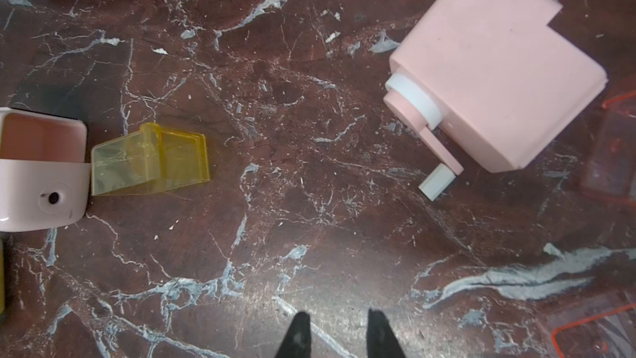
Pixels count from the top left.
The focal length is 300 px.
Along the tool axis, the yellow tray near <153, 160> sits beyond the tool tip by 3.8 inches.
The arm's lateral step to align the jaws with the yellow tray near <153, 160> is 4.4 inches left.
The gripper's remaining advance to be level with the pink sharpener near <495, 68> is 2.8 inches.
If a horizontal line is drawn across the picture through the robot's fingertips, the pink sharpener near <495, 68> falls above it.
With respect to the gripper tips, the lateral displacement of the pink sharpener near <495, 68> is 2.7 inches right.
